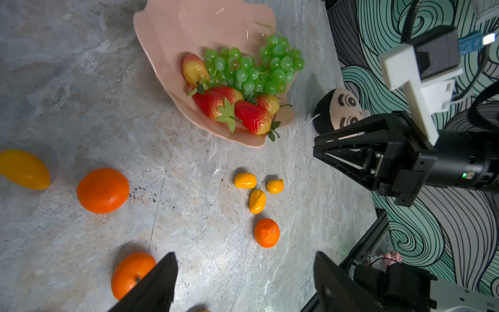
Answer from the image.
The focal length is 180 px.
**Question:** Does the red strawberry at [195, 68] appear on the left or right relative to the tool tip?
**Answer:** left

**Question:** Does the bowl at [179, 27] appear on the left or right relative to the tool tip?
**Answer:** left

**Question:** Does the tangerine at [103, 190] appear on the left or right relative to the tool tip?
**Answer:** left

**Question:** quick one: wrist camera frame, up or down for the fingers to point at the red strawberry at [195, 68]
**Answer:** up

**Question:** what's the forward distance to the tangerine at [103, 190] from the fingertips along the gripper's axis
**Answer:** approximately 78 mm

